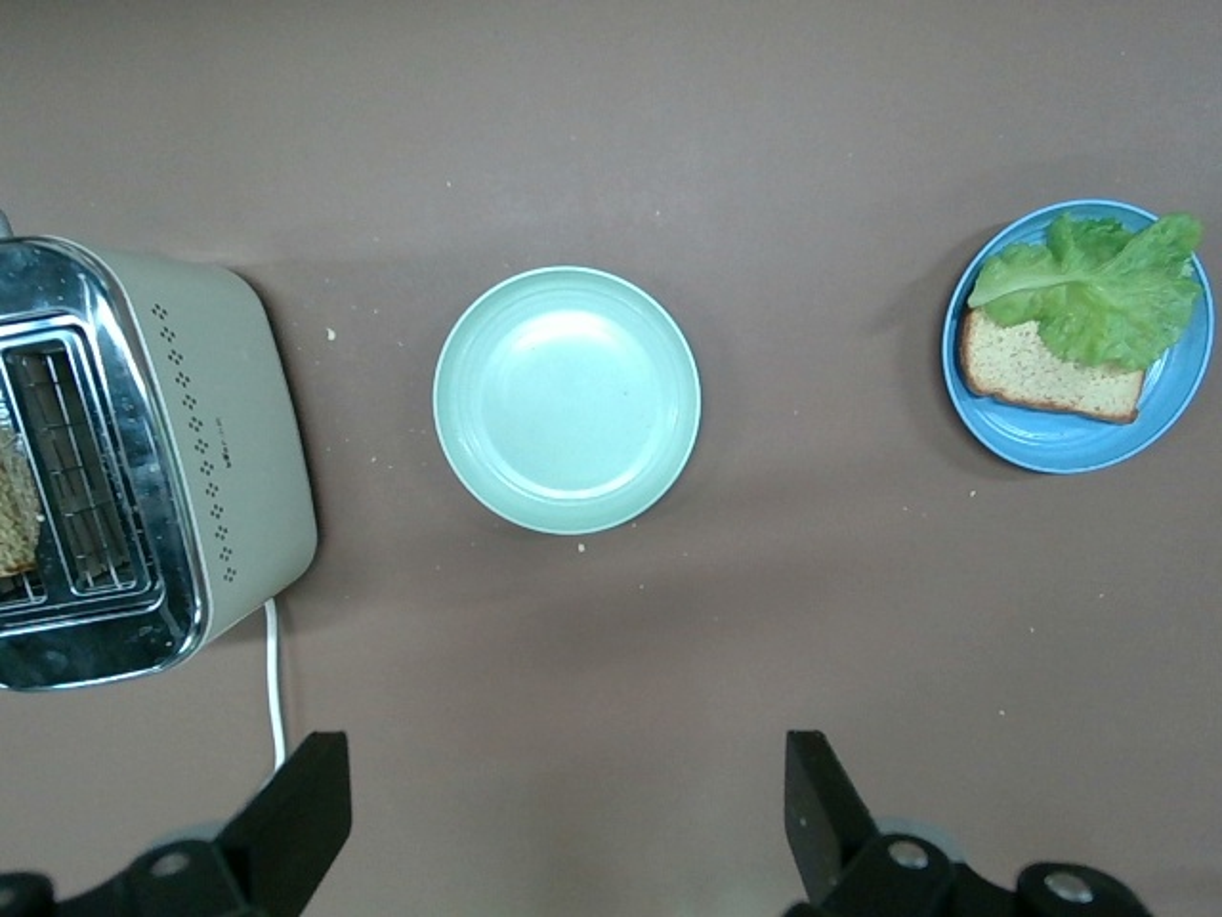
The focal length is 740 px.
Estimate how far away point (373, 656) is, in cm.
60.7
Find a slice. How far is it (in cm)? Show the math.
Position in the image: (1007, 363)
Edge pixels: (959, 348), (1140, 389)
Apparent size = sqrt((1140 - 959)**2 + (389 - 348)**2) = 186 px
Physical size ~ 14.0 cm
Depth = focal length * physical size / apparent size = 740 * 14.0 / 186 = 55.7 cm
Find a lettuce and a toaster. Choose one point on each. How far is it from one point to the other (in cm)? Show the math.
Lettuce: pixel (1110, 291), depth ~ 51.8 cm
Toaster: pixel (146, 409), depth ~ 39.4 cm
Offset in the image plane ~ 60.9 cm
Depth offset = 51.8 - 39.4 = 12.4 cm
Straight-line distance = sqrt(offset in the image plane**2 + depth offset**2) = sqrt(60.9**2 + 12.4**2) = 62.1 cm
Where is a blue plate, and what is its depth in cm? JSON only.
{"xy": [1041, 440], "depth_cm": 56.3}
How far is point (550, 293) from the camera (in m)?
0.541
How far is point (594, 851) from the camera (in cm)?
63.8
